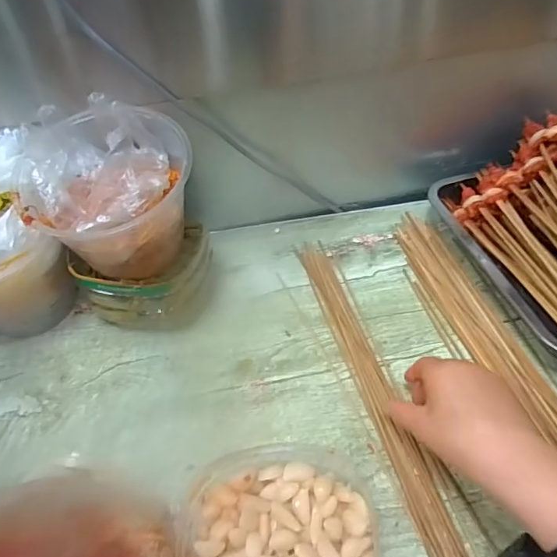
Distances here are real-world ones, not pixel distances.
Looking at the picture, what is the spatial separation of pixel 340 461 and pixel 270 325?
0.171 meters

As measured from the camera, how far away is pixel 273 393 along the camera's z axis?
47.2 cm

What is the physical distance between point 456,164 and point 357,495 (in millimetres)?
472

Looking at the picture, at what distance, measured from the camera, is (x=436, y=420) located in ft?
1.183

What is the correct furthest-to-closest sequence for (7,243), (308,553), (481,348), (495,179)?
(495,179) → (481,348) → (7,243) → (308,553)

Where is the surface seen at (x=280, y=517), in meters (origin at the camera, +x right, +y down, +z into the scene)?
(0.001, 0.189, 0.354)

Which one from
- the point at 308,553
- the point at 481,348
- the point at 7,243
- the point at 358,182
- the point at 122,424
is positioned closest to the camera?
the point at 308,553

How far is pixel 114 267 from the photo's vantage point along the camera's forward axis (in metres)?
0.449

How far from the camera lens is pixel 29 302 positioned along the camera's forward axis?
48.3 centimetres

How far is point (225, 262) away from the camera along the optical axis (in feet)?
1.968

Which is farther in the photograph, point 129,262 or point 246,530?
point 129,262

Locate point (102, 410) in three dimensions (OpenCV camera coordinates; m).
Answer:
(-0.188, 0.141, 0.462)

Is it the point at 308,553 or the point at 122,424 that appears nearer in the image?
the point at 308,553

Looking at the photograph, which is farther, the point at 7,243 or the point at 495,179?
the point at 495,179

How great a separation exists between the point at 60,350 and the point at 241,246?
0.266 meters

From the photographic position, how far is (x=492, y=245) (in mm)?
553

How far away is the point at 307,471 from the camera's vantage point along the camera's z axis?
1.221 ft

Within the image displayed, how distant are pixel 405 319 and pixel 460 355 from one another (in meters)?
0.069

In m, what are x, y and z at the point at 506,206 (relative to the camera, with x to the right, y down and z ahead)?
(0.272, -0.086, 0.572)

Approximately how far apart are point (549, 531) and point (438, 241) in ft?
1.243

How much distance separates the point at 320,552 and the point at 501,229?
412mm

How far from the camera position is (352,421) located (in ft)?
1.472

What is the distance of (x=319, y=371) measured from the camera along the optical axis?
48.7 cm
